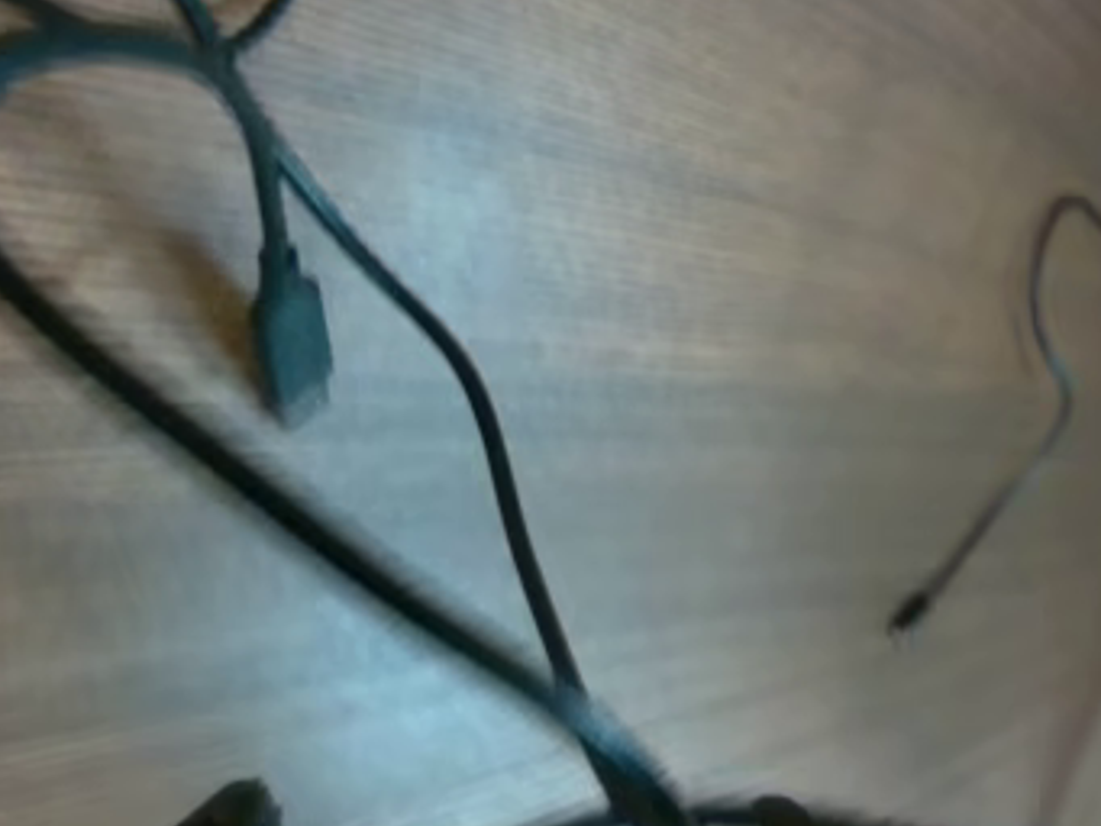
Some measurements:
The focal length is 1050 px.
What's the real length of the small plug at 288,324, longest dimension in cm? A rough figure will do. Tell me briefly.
around 3 cm

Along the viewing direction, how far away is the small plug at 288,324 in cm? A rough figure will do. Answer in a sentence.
The depth is 21 cm.

